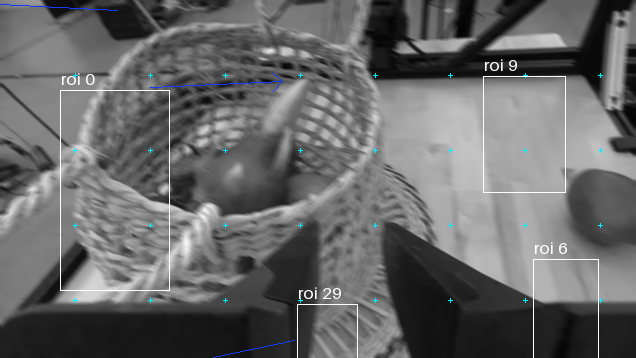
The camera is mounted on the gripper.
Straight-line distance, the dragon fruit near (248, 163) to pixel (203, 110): 18.9 cm.
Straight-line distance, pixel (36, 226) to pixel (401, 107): 212.2 cm.
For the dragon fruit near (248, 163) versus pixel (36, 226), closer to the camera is the dragon fruit near (248, 163).
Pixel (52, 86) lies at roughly 315.6 cm from the camera.
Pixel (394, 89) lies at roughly 63.0 cm from the camera.
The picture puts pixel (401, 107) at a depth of 58.5 cm.
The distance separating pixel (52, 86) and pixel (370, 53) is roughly 379.4 cm.
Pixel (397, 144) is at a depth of 51.7 cm.
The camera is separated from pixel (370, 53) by 64.9 cm.
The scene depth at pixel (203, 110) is 44.8 cm.
